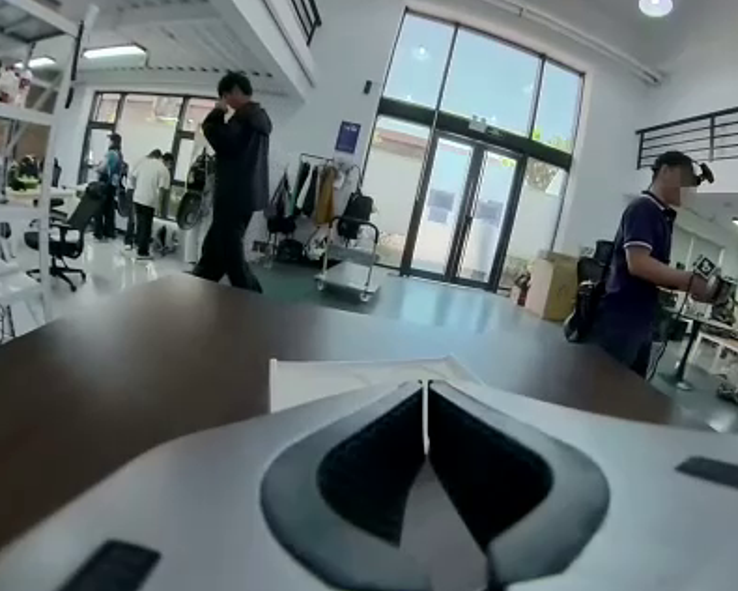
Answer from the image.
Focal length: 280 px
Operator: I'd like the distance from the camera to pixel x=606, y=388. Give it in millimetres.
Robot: Pixel x=606, y=388 has a depth from the camera of 513 millimetres.
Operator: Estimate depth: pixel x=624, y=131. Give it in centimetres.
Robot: Pixel x=624, y=131 lies at roughly 331.2 centimetres from the camera.
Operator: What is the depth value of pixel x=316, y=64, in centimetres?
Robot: In this image, the depth of pixel x=316, y=64 is roughly 348.9 centimetres.
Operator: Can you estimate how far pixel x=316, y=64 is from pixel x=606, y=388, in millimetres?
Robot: The estimated distance from pixel x=316, y=64 to pixel x=606, y=388 is 5000 millimetres.
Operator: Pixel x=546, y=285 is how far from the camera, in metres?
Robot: From the viewpoint of this photo, pixel x=546, y=285 is 3.589 metres away.
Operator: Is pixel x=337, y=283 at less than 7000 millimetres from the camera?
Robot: Yes
